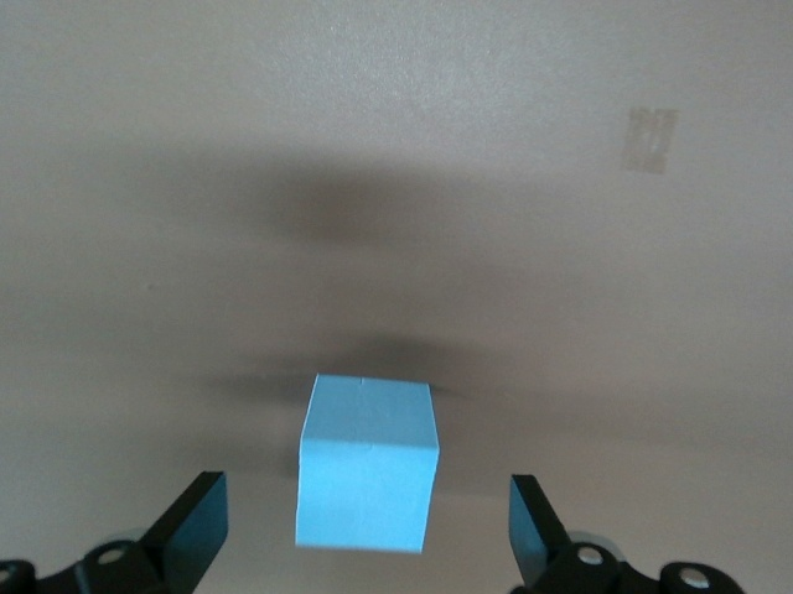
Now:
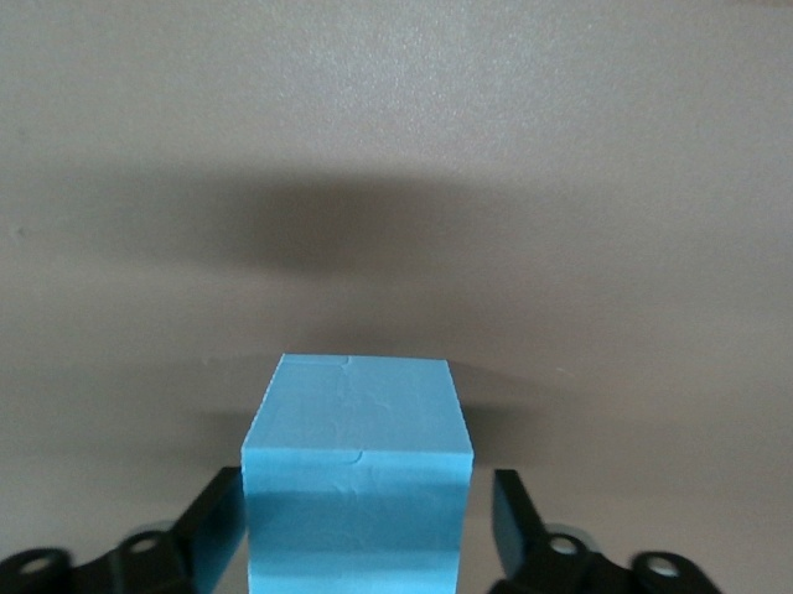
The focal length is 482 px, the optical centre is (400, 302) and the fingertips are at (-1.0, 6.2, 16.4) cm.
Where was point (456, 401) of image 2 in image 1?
[432, 413]
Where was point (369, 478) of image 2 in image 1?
[376, 464]
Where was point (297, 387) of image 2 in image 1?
[330, 399]
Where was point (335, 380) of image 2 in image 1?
[353, 395]
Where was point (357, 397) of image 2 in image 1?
[368, 408]
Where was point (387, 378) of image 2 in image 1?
[389, 394]
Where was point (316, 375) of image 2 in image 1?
[341, 391]
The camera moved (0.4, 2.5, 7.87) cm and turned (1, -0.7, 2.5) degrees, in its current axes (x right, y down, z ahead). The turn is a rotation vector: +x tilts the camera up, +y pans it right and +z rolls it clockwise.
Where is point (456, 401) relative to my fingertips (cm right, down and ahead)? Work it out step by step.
Same point in image 1: (432, 413)
Lens distortion: small
Corrected for the turn = (432, 413) rotated by (-1, 0.7, -2.5) degrees = (443, 420)
Parallax in y = 420 − 401 = 19 px
Pixels from centre = 420 − 302 = 118 px
Depth = (focal length × move down − pixels from centre × move ahead) ÷ parallax = (482 × 2.5 − 118 × 7.87) ÷ 19 = (1205 − 928.66) ÷ 19 = 276.34 ÷ 19 = 14.5 cm
Right of the camera = (x − centre x) × depth ÷ focal length = (456 − 400) × 14.5 ÷ 482 = 1.7 cm
Down from the camera = (y − centre y) × depth ÷ focal length = (401 − 302) × 14.5 ÷ 482 = 3.0 cm
Offset = (right, down, depth) − fingertips = (1.7, 3.0, 14.5) − (-1.0, 6.2, 16.4) = (2.7, -3.2, -1.9) cm
Between the fingers? no
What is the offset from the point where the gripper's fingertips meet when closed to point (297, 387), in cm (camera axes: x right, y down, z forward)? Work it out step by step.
Same point in image 1: (330, 399)
Lens distortion: small
Corrected for the turn = (330, 399) rotated by (-1, 0.7, -2.5) degrees = (340, 410)
Parallax in x = 340 − 297 = 43 px
Pixels from centre = 340 − 400 = -60 px
Depth = (focal length × move right − pixels from centre × move ahead) ÷ parallax = (482 × 0.4 − (-60) × 7.87) ÷ 43 = (192.8 − (-472.2)) ÷ 43 = 665 ÷ 43 = 15.5 cm
Right of the camera = (x − centre x) × depth ÷ focal length = (297 − 400) × 15.5 ÷ 482 = -3.3 cm
Down from the camera = (y − centre y) × depth ÷ focal length = (387 − 302) × 15.5 ÷ 482 = 2.7 cm
Offset = (right, down, depth) − fingertips = (-3.3, 2.7, 15.5) − (-1.0, 6.2, 16.4) = (-2.3, -3.5, -0.9) cm
Between the fingers? no
